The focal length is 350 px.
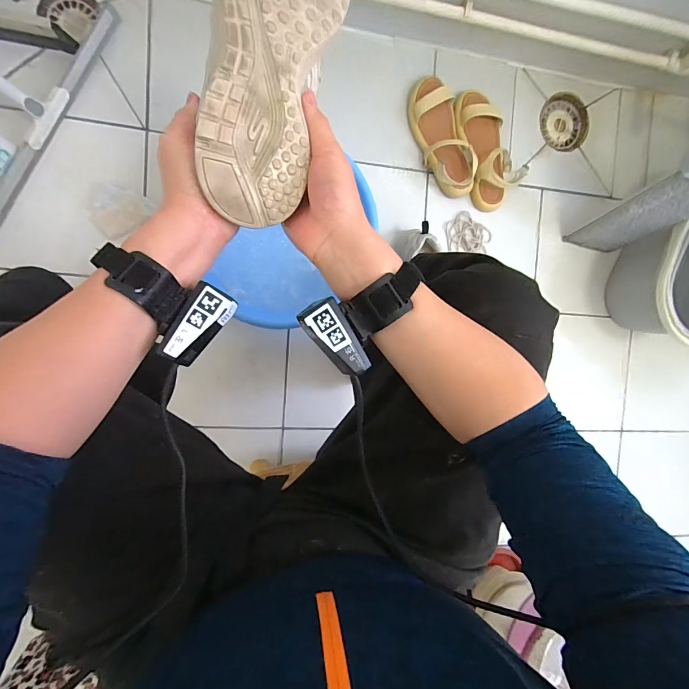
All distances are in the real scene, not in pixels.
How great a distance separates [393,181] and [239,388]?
0.600 m

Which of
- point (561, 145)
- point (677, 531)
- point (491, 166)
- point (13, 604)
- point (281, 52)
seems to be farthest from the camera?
point (677, 531)

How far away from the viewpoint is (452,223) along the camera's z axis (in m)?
0.839

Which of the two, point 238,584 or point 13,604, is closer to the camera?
point 13,604

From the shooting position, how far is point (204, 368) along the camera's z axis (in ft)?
2.554

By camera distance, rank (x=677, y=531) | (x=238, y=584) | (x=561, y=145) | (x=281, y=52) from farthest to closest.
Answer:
1. (x=677, y=531)
2. (x=561, y=145)
3. (x=238, y=584)
4. (x=281, y=52)

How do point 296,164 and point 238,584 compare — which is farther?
point 238,584

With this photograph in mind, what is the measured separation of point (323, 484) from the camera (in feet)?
1.438

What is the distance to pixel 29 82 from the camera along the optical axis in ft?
2.108

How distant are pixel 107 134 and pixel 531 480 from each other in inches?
33.55

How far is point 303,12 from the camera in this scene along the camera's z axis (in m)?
0.270

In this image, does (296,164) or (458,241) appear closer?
(296,164)

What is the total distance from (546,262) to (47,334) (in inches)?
39.28

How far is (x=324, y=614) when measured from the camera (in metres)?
0.219

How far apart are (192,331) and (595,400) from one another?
1.081m

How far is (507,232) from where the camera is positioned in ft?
2.772

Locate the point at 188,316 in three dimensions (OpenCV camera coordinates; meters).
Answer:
(-0.124, -0.022, 0.279)

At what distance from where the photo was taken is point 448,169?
0.796 meters

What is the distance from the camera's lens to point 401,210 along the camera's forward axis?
832 mm

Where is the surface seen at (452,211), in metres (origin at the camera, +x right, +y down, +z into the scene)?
(0.257, -0.316, 0.838)

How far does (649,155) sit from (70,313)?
4.327 ft

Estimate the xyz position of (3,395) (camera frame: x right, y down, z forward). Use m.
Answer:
(-0.206, 0.031, 0.213)

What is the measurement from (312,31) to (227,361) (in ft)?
2.102
